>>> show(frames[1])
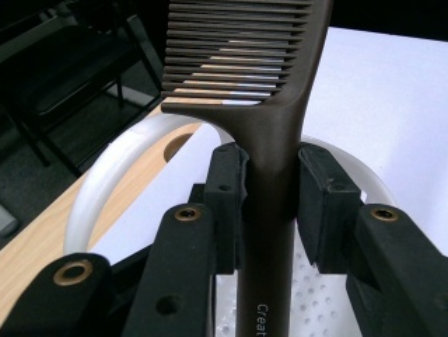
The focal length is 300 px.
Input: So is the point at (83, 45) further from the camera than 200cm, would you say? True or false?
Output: False
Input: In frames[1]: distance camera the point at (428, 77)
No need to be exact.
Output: 30cm
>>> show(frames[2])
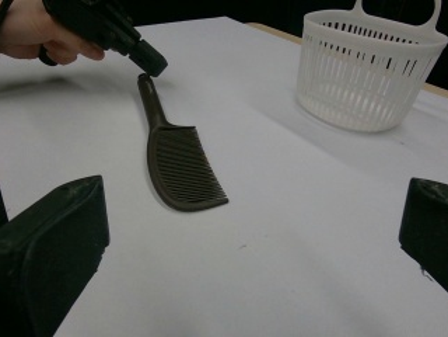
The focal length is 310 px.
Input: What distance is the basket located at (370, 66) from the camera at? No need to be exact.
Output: 28cm
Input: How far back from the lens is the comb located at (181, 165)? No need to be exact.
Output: 26cm
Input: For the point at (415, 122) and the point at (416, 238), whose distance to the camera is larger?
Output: The point at (415, 122)
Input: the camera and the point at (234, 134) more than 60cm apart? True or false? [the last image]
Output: False
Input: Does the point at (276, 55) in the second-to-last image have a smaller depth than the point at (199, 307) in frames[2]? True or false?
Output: True
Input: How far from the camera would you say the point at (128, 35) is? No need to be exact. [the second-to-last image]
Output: 107cm
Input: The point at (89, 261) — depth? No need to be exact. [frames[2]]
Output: 8cm
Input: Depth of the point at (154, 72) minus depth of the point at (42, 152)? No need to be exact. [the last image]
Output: 8cm
